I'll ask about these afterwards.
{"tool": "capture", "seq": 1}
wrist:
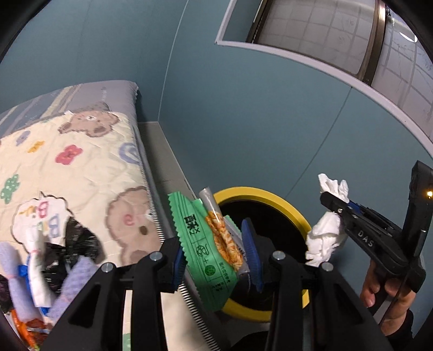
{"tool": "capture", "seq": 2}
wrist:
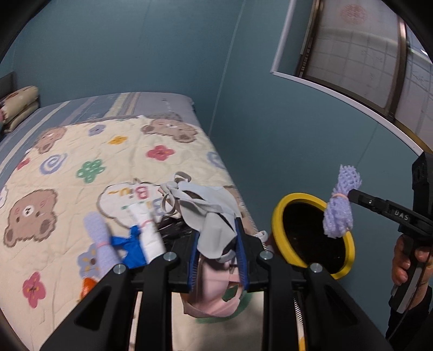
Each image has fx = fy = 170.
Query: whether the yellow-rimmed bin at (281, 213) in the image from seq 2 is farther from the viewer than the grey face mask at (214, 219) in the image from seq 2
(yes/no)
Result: Yes.
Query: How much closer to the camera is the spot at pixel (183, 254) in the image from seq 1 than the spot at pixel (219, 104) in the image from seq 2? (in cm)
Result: 145.4
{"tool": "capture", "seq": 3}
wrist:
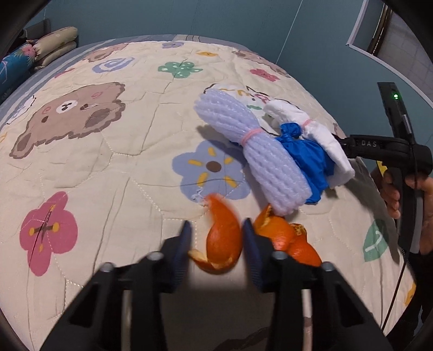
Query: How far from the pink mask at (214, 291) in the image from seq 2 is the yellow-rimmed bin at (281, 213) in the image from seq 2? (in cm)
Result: 32.1
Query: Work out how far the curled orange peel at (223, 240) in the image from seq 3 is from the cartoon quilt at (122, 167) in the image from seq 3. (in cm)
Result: 11.5
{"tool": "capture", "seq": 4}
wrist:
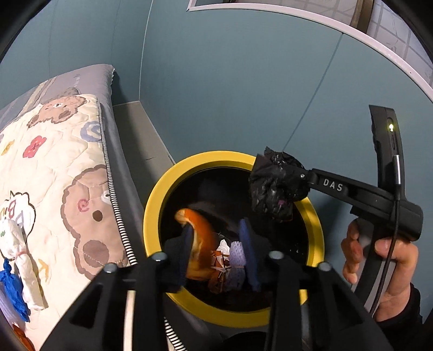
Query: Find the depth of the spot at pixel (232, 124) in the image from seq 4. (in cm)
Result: 49.1
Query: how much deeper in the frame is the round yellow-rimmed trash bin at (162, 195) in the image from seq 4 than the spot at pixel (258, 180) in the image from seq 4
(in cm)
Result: 2.7
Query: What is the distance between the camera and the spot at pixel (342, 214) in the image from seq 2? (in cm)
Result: 16.0
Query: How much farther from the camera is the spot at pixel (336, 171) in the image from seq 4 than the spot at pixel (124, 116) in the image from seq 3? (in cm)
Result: 9.5
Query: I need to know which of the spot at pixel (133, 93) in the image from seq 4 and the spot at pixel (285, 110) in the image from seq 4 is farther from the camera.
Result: spot at pixel (133, 93) in the image from seq 4
